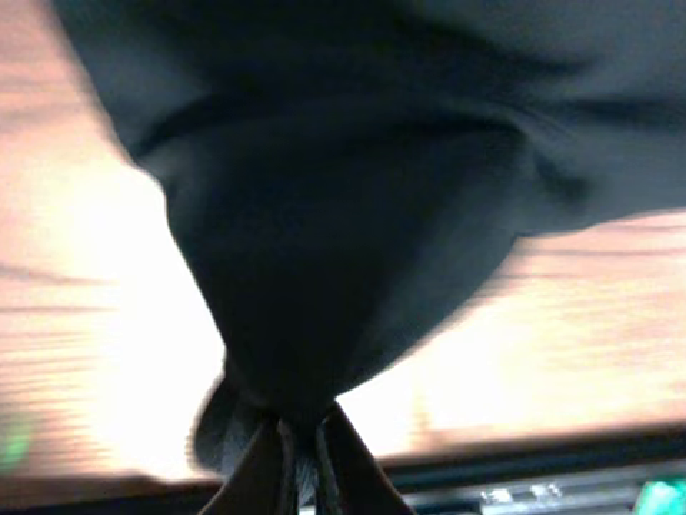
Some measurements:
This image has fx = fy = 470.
What distance is the surface at (253,76) from the camera at? Use millimeters. No need to be exact.
155
Report the depth value at the surface at (285,242). Use millimeters. No need to be exact.
166
I want the one farther from the camera, the surface at (270,428) or the surface at (670,482).
surface at (670,482)
From this vantage point, how far off is the surface at (143,169)? Use millimeters. No need to be exact.
169
